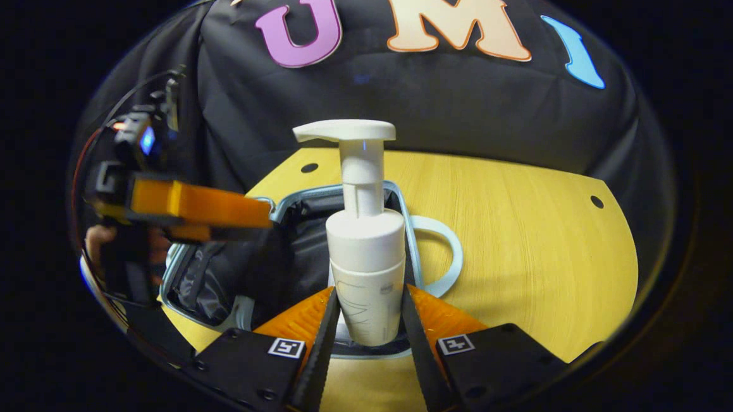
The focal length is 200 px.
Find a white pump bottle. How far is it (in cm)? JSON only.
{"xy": [366, 252], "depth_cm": 9.5}
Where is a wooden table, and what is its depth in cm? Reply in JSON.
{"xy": [521, 234], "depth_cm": 31.0}
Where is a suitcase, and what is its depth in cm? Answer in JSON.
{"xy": [319, 193], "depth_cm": 39.2}
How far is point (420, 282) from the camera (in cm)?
21.7
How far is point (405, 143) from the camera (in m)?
0.576
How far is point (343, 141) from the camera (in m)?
0.091
